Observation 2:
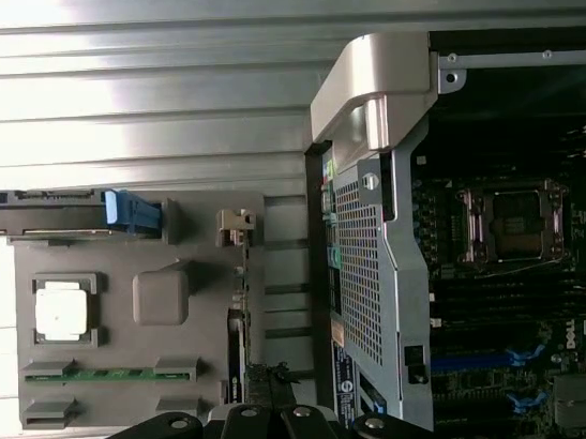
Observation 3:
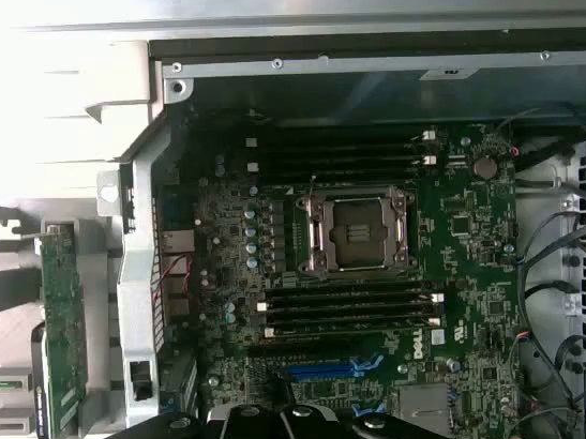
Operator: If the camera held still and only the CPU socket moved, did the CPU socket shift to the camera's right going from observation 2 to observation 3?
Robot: No
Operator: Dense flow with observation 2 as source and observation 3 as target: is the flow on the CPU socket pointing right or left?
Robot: Left
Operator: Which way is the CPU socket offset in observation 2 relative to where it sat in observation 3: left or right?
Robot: Right
